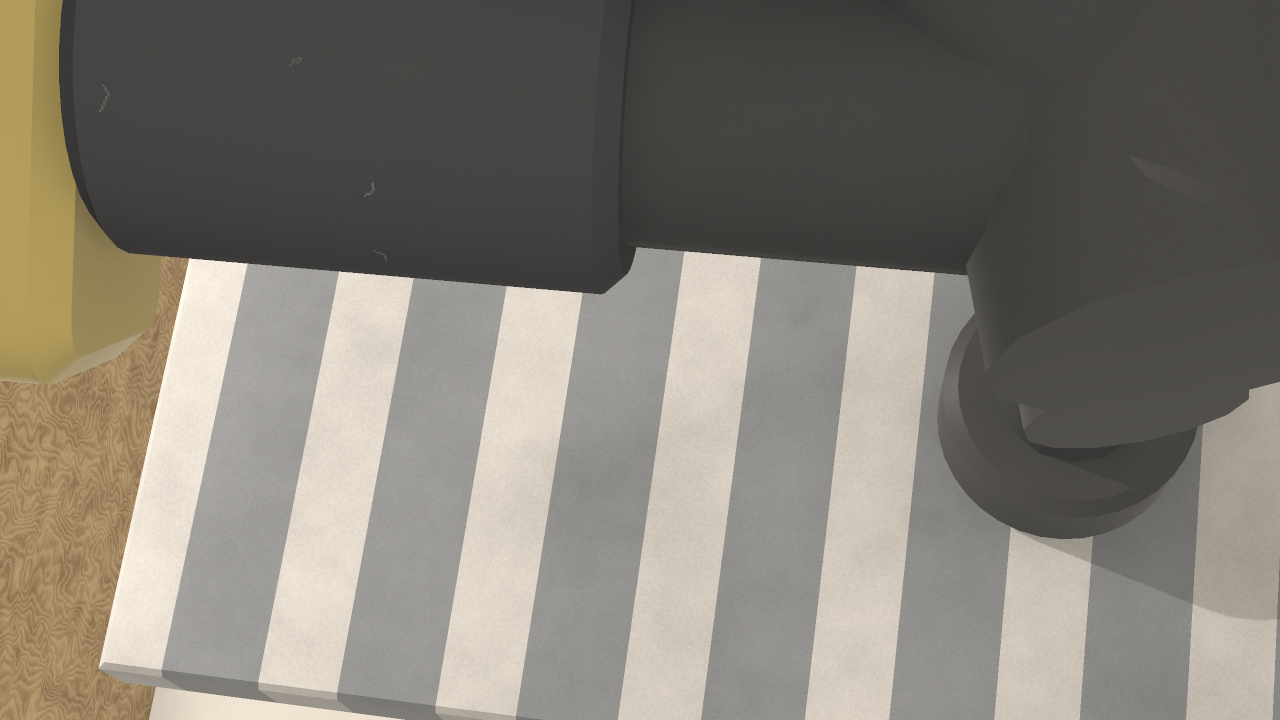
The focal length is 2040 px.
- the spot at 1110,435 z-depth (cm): 53.2
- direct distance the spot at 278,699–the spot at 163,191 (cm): 39.9
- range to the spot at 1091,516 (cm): 59.0
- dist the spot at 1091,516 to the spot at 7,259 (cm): 39.0
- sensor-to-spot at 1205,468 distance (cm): 62.3
